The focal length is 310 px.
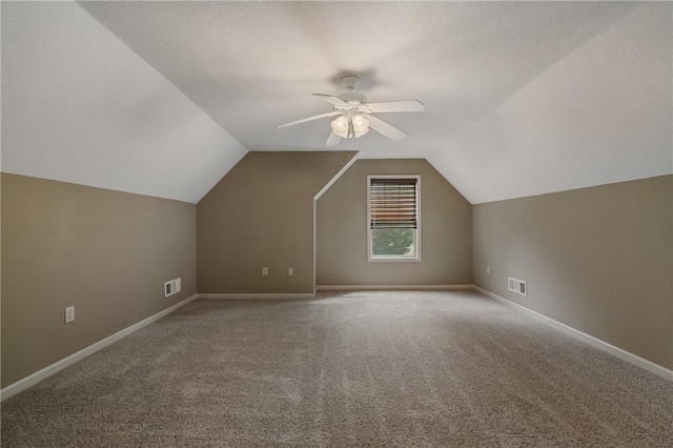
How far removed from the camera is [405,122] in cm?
366

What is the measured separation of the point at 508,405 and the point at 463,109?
8.78 feet

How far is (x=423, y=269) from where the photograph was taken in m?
5.72

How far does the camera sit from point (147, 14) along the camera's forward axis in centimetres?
179

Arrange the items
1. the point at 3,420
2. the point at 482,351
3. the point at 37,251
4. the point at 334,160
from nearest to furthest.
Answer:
1. the point at 3,420
2. the point at 37,251
3. the point at 482,351
4. the point at 334,160

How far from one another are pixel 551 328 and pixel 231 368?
342 centimetres

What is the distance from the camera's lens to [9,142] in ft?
6.63

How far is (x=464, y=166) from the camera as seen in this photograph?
15.8 feet

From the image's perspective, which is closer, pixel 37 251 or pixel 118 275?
pixel 37 251

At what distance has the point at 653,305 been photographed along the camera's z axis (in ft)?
8.22

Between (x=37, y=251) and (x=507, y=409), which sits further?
(x=37, y=251)

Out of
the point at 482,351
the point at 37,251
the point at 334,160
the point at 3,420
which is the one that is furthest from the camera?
the point at 334,160

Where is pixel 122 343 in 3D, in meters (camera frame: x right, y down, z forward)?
(-2.15, 1.20, 3.16)

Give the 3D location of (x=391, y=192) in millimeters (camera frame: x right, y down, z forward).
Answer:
(1027, -577, 5844)

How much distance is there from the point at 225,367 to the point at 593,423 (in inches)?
102

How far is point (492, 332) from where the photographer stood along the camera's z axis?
3422mm

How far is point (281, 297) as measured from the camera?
16.6 feet

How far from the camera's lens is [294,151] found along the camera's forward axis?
5020mm

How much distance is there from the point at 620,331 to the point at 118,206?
4970 millimetres

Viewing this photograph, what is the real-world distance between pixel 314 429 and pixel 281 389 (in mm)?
513

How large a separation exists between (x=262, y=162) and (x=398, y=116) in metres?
2.48

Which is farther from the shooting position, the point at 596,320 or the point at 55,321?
the point at 596,320

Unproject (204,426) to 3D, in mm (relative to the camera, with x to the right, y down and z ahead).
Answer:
(-790, 1212, 1880)
